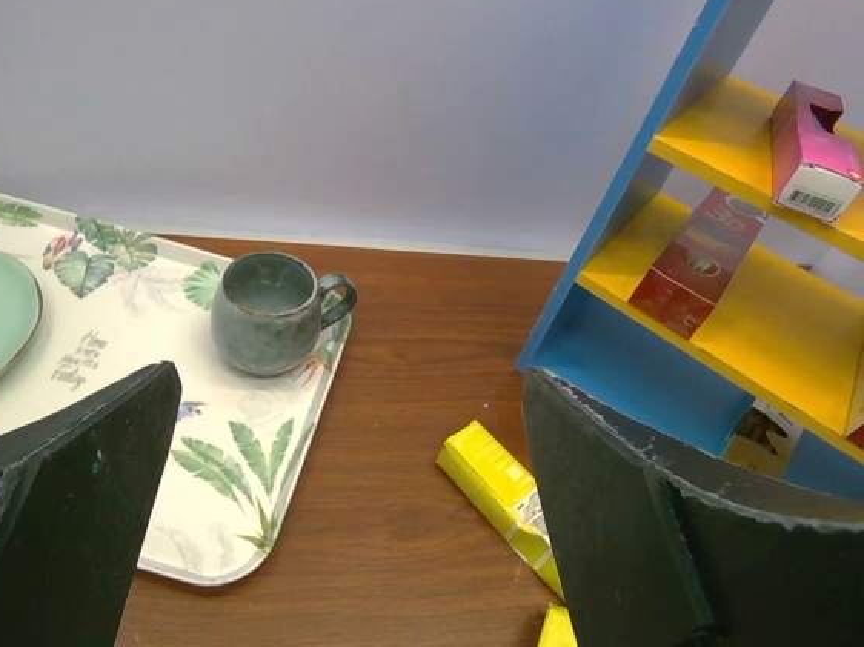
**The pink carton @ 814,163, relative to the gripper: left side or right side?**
right

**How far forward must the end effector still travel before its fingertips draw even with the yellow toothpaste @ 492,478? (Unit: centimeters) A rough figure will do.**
12

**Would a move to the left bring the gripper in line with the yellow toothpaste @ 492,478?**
no

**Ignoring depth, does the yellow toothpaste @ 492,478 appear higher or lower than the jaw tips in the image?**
lower

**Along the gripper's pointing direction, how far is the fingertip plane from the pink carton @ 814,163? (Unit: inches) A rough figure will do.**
8

